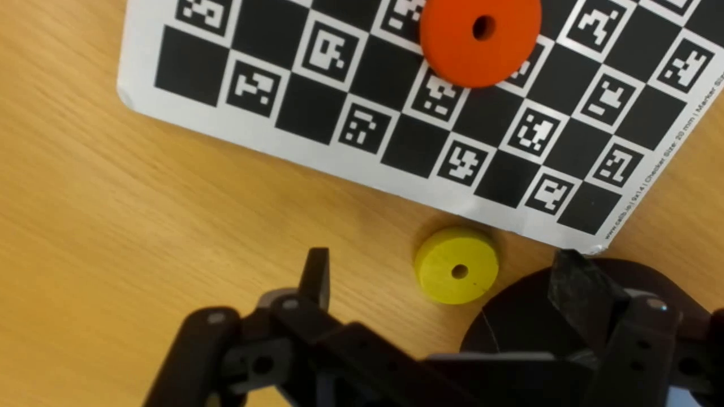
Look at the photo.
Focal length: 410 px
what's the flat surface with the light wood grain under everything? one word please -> table
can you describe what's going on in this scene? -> a black gripper reaches in from the bottom over a light wood surface, with a small yellow disc with a hole in it sitting near its fingers. a white board with a black checker and marker pattern lies at the top, with an orange-red round piece on it. there's also a dark rounded thing at the lower right, partly hidden by the gripper.
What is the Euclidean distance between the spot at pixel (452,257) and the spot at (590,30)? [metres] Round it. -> roughly 0.10m
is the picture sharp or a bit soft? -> a bit soft, especially up close
